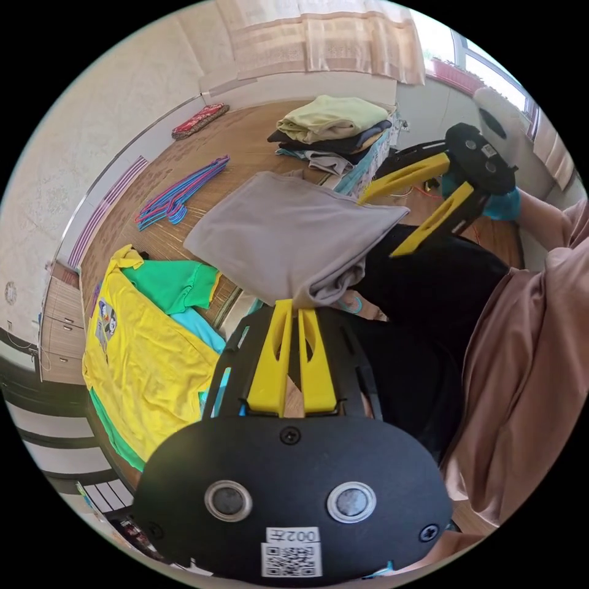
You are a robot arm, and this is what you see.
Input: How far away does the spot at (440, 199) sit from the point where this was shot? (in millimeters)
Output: 973 mm
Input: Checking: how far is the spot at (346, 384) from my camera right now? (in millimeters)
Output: 67 mm
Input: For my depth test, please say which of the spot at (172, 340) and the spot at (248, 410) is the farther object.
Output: The spot at (172, 340)
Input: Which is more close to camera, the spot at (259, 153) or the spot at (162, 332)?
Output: The spot at (162, 332)
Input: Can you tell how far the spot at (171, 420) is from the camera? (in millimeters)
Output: 286 mm
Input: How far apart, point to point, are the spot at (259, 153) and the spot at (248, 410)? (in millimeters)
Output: 840 mm
